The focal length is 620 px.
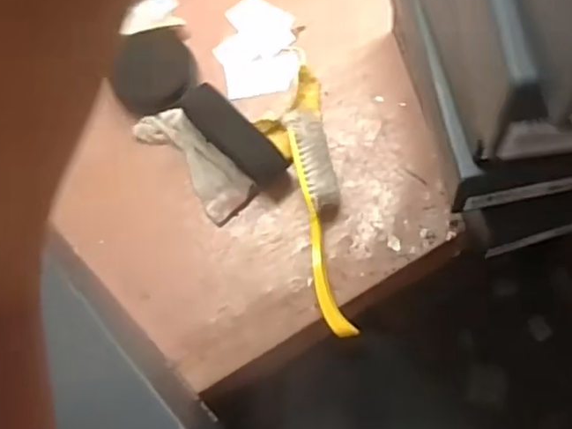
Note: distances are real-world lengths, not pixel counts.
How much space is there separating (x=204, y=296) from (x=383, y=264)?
184 mm

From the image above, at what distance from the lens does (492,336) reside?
123.2 cm

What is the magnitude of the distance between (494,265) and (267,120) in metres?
0.755

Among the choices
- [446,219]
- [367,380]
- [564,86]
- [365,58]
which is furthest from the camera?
[367,380]

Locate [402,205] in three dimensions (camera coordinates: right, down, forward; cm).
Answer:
(12.2, -1.0, 64.1)

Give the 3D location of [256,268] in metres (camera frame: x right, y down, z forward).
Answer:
(-0.029, 0.054, 0.653)

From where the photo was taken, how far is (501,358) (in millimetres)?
1226

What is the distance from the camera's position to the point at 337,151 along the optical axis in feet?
2.217

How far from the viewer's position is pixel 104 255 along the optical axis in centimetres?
67.6

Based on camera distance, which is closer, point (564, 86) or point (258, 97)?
point (564, 86)

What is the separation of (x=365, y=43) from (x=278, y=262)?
27.1cm

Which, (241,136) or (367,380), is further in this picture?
(367,380)

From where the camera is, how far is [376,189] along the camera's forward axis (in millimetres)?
651

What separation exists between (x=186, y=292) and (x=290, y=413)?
17.8 centimetres

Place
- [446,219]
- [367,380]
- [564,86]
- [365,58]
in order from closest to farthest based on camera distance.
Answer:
[564,86], [446,219], [365,58], [367,380]

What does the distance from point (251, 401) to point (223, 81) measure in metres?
0.350

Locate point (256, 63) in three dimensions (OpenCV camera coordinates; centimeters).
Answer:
(-3.2, -17.3, 71.5)

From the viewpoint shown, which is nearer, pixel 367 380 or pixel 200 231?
pixel 200 231

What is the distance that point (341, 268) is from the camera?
25.11 inches

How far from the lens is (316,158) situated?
24.72 inches

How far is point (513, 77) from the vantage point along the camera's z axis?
27.0 centimetres

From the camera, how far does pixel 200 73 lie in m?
0.721

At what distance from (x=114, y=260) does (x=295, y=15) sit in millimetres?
341
